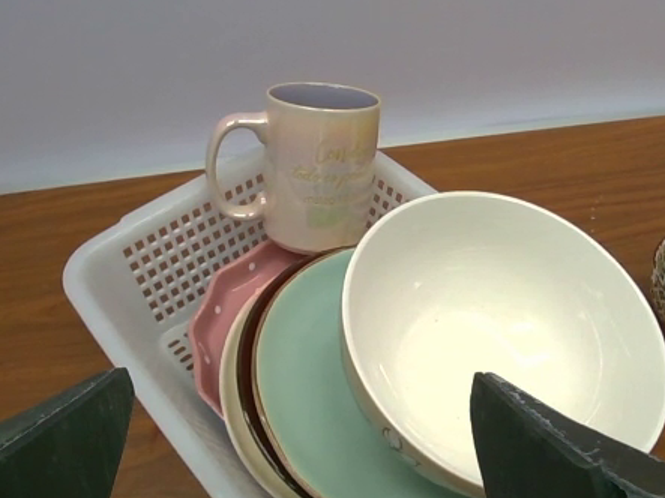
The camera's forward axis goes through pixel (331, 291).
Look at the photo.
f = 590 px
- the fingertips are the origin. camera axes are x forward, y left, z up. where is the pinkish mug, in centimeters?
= [25.7, 0.2, 13.6]
